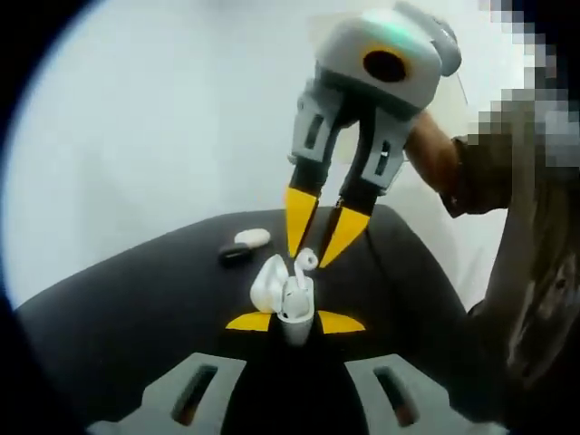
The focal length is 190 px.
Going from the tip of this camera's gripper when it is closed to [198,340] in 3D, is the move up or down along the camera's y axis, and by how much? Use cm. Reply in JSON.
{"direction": "down", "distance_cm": 4.2}

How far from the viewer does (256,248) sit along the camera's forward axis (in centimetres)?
31.5

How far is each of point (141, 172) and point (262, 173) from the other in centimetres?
46.5

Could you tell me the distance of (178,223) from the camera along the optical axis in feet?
2.012

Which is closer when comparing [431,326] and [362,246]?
[431,326]

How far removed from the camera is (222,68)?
0.654 m

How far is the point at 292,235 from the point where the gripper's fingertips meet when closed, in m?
0.042

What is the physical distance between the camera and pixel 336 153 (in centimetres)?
64.3

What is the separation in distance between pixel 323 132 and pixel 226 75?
90.2 centimetres

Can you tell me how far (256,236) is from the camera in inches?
12.51

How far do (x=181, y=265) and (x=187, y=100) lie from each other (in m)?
0.693

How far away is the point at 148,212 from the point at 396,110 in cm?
67.0

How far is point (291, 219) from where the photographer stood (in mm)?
129

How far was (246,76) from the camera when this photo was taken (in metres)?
0.640

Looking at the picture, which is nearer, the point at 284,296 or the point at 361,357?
the point at 361,357

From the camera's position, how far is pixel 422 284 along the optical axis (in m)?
0.152

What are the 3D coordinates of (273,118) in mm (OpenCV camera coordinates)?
(-87, -407, 669)

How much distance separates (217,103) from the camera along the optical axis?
714mm

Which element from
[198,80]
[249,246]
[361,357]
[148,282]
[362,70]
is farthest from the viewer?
[198,80]

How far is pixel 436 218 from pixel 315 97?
2.250 ft

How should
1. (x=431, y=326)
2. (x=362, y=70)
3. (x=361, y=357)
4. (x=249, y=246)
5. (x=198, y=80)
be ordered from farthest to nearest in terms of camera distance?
(x=198, y=80)
(x=249, y=246)
(x=431, y=326)
(x=362, y=70)
(x=361, y=357)

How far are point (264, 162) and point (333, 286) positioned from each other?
65.0 cm

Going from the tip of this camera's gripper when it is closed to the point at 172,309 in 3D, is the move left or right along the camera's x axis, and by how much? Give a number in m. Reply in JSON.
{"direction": "left", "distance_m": 0.124}

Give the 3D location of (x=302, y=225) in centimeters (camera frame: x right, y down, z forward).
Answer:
(0.4, 0.2, 12.9)

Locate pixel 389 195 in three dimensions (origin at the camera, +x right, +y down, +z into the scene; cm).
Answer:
(32.8, -9.5, 61.2)

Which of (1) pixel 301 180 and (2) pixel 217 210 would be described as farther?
(2) pixel 217 210

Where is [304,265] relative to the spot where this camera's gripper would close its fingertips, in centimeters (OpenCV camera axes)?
(0.8, -2.0, 0.8)
